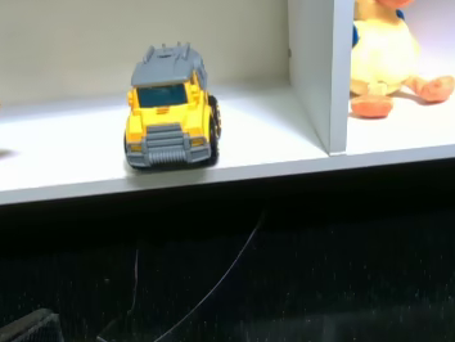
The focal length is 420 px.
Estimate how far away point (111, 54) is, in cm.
42.8
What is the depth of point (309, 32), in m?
0.321
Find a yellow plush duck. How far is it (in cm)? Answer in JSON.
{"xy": [386, 48], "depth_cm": 33.3}
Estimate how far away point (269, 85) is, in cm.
42.6
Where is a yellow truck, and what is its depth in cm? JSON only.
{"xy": [174, 121], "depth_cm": 24.7}
